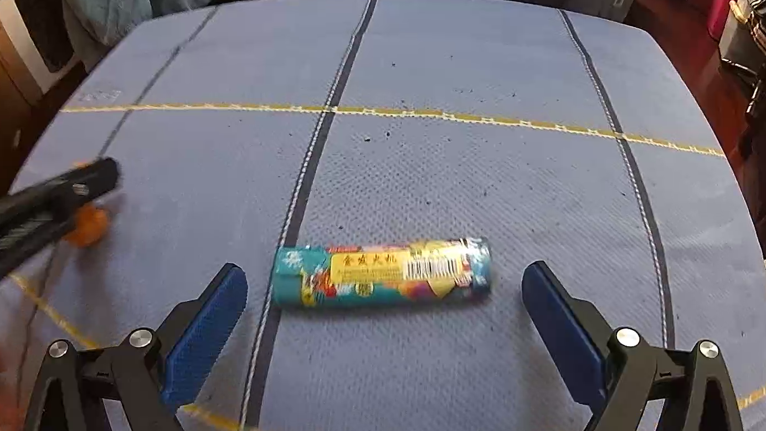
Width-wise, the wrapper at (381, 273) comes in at 2.2 centimeters.
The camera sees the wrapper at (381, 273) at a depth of 11.3 centimeters.
